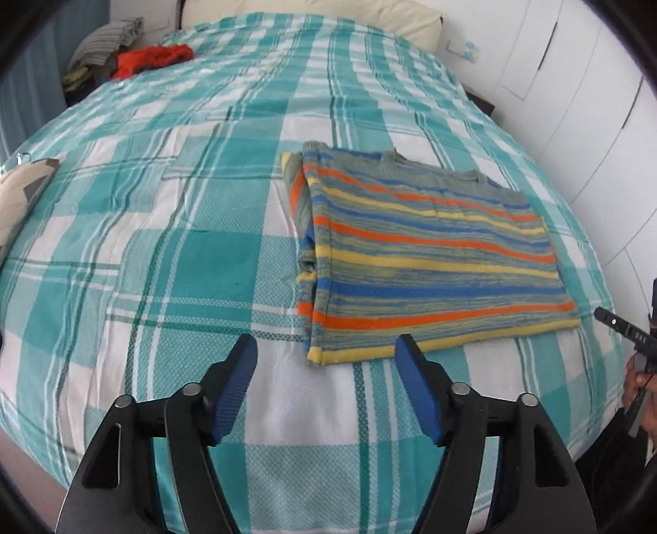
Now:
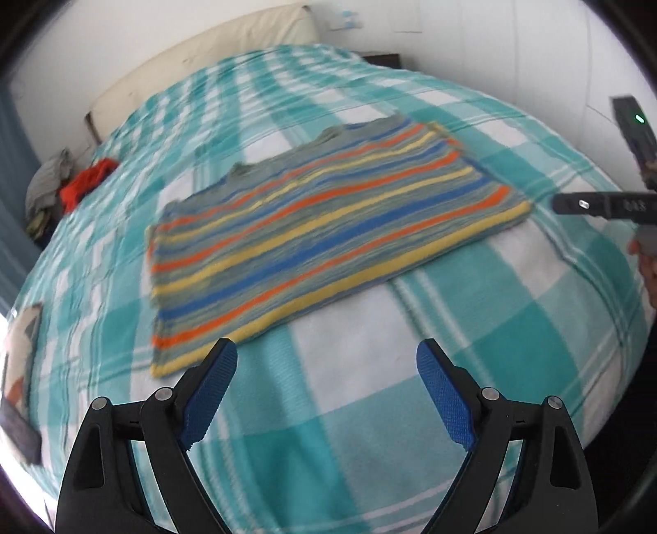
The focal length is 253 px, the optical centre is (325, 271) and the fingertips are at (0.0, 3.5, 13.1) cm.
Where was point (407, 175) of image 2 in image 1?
[528, 259]
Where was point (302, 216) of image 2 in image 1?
[476, 256]
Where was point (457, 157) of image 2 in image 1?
[553, 261]
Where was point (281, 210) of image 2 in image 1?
[459, 238]
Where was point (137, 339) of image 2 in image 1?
[258, 291]
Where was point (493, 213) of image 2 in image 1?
[563, 317]
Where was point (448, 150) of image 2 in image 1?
[549, 252]
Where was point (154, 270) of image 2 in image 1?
[321, 222]
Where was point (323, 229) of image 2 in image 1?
[488, 277]
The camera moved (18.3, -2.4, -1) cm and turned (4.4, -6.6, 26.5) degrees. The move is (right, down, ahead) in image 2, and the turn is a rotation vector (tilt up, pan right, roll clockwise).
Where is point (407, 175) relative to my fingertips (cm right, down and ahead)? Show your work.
Same point in image 1: (528, 259)
Lens distortion: too large to triangulate
Depth by eye ≈ 24.8 cm
Right of the camera ≈ 8.8 cm
Down from the camera ≈ -10.3 cm
Offset = (right, down, depth) − fingertips = (8.8, -10.3, 24.8) − (0.0, 3.5, 13.1) = (8.8, -13.8, 11.7) cm
Would the fingertips close on that exact spot? no
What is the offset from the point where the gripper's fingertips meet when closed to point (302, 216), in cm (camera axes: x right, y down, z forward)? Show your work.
Same point in image 1: (476, 256)
Lens distortion: too large to triangulate
Depth by eye ≈ 23.1 cm
Right of the camera = (x − centre x) × depth ÷ focal length = (302 − 325) × 23.1 ÷ 253 = -2.1 cm
Down from the camera = (y − centre y) × depth ÷ focal length = (216 − 271) × 23.1 ÷ 253 = -5.0 cm
Offset = (right, down, depth) − fingertips = (-2.1, -5.0, 23.1) − (0.0, 3.5, 13.1) = (-2.1, -8.5, 10.0) cm
Would the fingertips close on that exact spot? no
